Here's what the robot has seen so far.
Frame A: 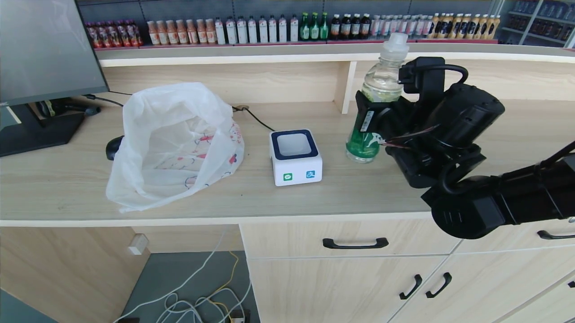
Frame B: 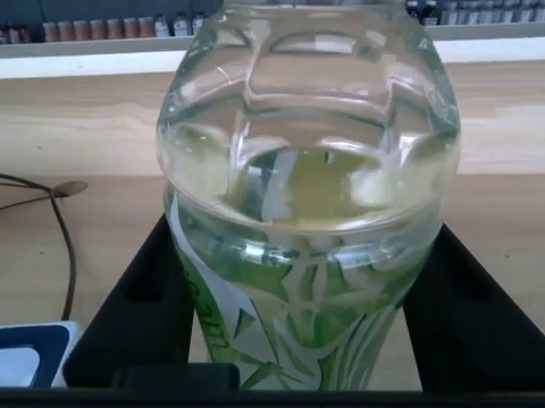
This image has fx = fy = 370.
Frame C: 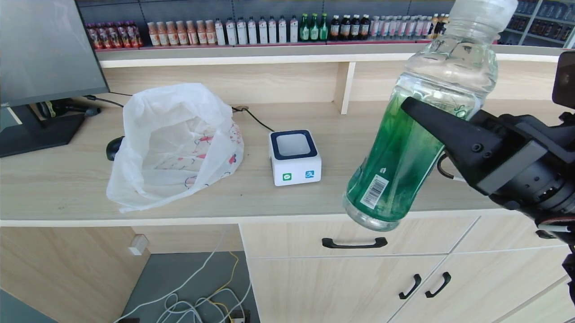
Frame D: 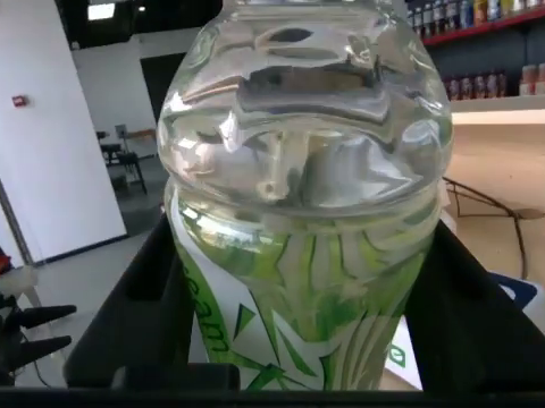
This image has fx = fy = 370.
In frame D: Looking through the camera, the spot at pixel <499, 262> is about 19 inches away.
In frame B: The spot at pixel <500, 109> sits 17 inches from the camera.
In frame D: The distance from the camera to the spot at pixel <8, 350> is 20 inches.
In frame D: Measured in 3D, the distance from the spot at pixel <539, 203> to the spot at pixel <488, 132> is 6 inches.
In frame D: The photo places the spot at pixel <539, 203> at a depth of 24 inches.
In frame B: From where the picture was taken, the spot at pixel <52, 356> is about 7 inches away.
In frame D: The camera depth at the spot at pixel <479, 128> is 26 inches.
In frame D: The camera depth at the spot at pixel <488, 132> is 26 inches.
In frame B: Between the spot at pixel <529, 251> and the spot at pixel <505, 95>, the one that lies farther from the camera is the spot at pixel <505, 95>.
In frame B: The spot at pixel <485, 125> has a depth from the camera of 17 inches.
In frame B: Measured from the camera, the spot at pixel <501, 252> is 13 inches away.
